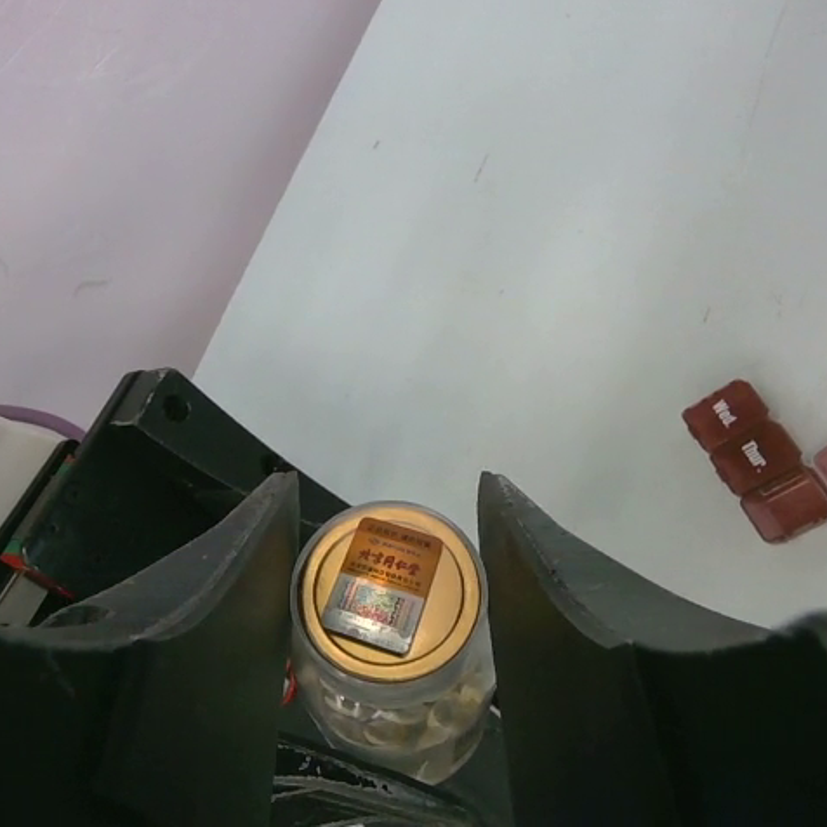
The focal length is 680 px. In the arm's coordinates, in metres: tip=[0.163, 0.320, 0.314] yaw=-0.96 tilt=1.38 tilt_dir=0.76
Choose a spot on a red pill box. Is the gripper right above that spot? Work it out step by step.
Red pill box: pixel (732, 409)
Where the gripper would land: (736, 631)
Gap right in the picture ≈ 0.028 m
Gap up in the picture ≈ 0.113 m
Picture right, in the arm's axes = (cos(yaw), sin(yaw)) = (cos(-0.96), sin(-0.96)) = (0.574, -0.819)
Picture up, in the arm's axes = (-sin(yaw), cos(yaw)) = (0.819, 0.574)
Move = gap right × picture right + gap up × picture up = 0.028 × (0.574, -0.819) + 0.113 × (0.819, 0.574) = (0.109, 0.042) m
Target = tip + move = (0.163, 0.320) + (0.109, 0.042) = (0.272, 0.362) m
Distance to move = √(0.109² + 0.042²) = 0.117 m
Lined up (within 0.02 m)? 0.117 ≥ 0.02, so no
